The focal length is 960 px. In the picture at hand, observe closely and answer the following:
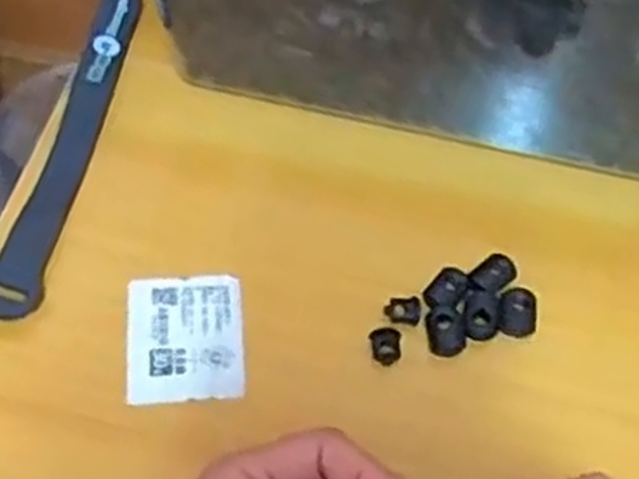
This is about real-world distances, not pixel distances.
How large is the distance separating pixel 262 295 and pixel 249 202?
64 millimetres

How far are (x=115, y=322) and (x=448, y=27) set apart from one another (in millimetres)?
192

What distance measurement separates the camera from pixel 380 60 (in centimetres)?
42.1

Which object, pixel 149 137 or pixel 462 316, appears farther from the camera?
pixel 149 137

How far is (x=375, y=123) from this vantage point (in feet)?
1.560

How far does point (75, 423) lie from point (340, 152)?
0.642ft

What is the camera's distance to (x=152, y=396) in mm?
394

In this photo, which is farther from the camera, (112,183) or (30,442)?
(112,183)

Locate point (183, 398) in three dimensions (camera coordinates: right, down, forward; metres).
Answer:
(-0.056, 0.065, 0.393)

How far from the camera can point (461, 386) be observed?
41.3 centimetres

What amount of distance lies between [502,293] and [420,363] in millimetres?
48

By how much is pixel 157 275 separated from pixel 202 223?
0.124 feet

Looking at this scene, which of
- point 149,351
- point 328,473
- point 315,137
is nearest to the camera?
point 328,473

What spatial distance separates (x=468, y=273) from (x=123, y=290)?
6.02 inches

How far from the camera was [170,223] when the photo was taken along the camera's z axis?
1.478 feet

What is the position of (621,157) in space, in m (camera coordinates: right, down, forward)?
(0.139, -0.038, 0.449)

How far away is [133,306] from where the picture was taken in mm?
416

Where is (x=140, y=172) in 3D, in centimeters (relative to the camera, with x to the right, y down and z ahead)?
(-8.8, -3.3, 46.7)

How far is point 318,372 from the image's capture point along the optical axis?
15.89 inches

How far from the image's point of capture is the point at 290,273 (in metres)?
0.433

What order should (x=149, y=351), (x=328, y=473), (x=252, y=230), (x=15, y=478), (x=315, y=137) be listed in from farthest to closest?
(x=315, y=137)
(x=252, y=230)
(x=149, y=351)
(x=15, y=478)
(x=328, y=473)

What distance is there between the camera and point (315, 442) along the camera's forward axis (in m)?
0.328
